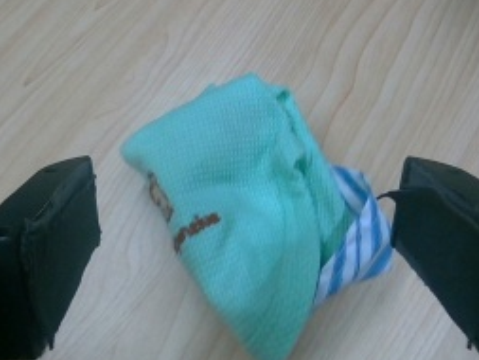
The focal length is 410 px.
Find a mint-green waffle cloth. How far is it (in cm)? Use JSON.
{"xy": [228, 158], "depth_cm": 19.7}
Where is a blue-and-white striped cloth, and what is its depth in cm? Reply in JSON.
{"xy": [358, 260], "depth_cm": 16.4}
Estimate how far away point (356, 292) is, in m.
0.201
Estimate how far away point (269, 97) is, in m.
0.206
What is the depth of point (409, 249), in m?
0.098
